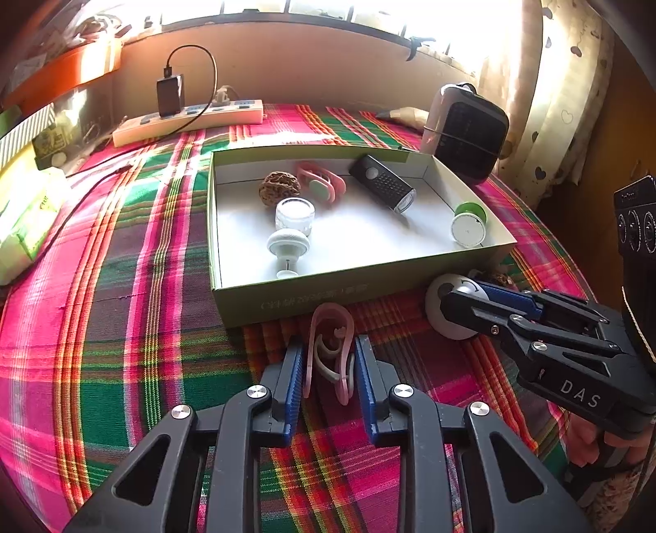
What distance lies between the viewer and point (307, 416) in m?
0.109

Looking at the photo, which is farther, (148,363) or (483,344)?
(483,344)

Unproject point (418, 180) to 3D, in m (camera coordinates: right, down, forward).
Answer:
(0.108, -0.117, 0.272)

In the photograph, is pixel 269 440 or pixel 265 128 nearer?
pixel 269 440

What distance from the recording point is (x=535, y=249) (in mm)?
254

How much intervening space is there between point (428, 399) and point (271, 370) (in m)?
0.059

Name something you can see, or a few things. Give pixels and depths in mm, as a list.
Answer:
- pink clip (330, 349): 126 mm

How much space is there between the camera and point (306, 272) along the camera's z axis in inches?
6.29

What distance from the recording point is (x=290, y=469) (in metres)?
0.091

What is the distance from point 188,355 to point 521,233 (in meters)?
0.386

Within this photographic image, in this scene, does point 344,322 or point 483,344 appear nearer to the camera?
point 344,322

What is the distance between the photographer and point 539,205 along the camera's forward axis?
2.328 ft

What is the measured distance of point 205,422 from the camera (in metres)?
0.064

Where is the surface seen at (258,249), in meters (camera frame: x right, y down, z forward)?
(-0.047, -0.019, 0.164)

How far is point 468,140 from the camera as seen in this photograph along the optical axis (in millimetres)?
255

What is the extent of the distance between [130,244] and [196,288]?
79 millimetres

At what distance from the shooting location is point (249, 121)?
1.033ft

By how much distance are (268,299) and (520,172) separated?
3.249ft
